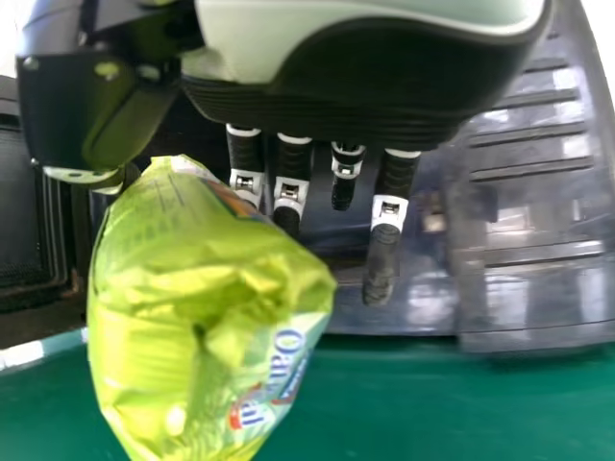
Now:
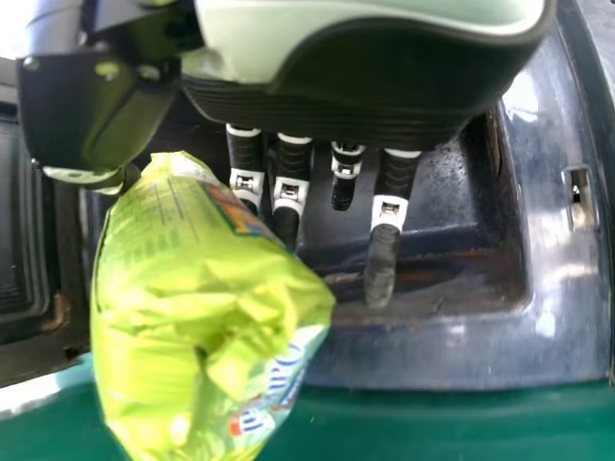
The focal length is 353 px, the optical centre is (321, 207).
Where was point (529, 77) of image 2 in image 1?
hidden
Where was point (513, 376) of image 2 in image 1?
[383, 329]
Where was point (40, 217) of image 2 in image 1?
[60, 210]
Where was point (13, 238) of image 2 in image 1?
[39, 226]
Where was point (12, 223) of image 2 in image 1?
[37, 214]
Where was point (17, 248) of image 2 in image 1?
[42, 234]
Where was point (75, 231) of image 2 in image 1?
[87, 221]
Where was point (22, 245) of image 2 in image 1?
[46, 231]
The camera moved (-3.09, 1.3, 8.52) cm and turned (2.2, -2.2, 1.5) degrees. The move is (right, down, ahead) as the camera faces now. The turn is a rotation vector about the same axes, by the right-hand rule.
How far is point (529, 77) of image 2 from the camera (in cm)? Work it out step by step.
Match in image 1: hidden, so can't triangulate
Estimated depth ≈ 12.5 cm
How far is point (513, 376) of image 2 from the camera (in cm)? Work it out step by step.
Match in image 1: (383, 329)
Lens distortion: too large to triangulate
Estimated depth ≈ 12.3 cm
